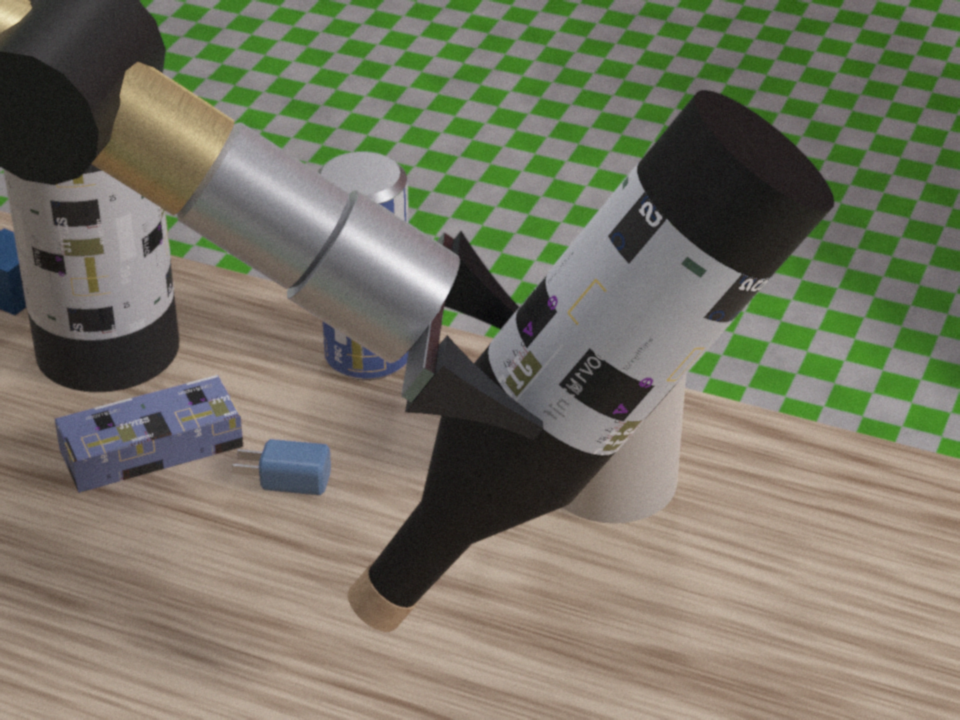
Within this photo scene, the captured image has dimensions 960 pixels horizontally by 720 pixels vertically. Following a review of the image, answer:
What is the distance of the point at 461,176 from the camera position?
9.570ft

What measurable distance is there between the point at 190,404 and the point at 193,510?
0.223 feet

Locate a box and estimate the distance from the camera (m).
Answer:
(149, 433), 1.177 m

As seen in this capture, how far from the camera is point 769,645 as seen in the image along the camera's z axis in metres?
1.083

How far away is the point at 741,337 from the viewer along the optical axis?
8.629 feet

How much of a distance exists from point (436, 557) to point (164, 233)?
1.104 feet

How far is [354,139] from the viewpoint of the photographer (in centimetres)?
299.2

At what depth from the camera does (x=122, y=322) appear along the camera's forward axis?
1.218 metres

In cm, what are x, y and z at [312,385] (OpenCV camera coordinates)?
(-10.1, 1.5, 125.0)

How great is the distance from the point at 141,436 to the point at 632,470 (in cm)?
27.8

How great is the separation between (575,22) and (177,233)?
80.0cm

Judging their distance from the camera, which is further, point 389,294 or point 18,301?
point 18,301

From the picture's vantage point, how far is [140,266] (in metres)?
1.204

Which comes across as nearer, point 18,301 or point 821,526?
point 821,526

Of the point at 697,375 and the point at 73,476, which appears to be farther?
the point at 697,375

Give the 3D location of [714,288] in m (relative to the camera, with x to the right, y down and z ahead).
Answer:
(0.099, -0.030, 0.879)

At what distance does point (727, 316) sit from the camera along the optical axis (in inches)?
35.31

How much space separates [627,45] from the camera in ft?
10.503
